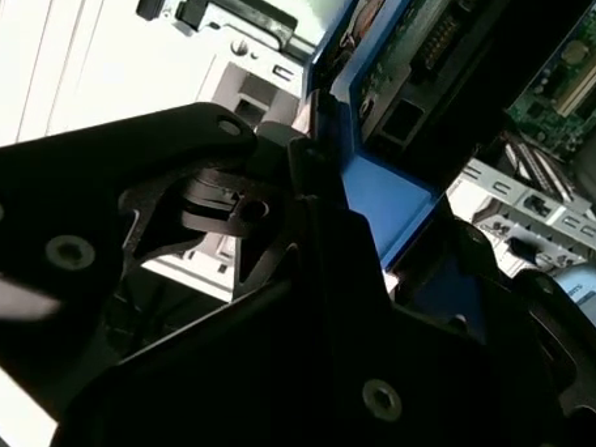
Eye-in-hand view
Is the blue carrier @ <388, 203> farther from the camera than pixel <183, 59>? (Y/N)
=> N
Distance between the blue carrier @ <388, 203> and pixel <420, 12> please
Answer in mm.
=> Best guess: 51 millimeters.
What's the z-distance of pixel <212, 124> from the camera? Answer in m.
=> Approximately 0.107 meters.
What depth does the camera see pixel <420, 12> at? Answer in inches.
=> I'd say 5.1 inches.
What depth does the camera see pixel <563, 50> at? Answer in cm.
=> The camera is 40.1 centimeters from pixel <563, 50>.
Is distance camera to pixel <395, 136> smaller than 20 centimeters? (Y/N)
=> Y
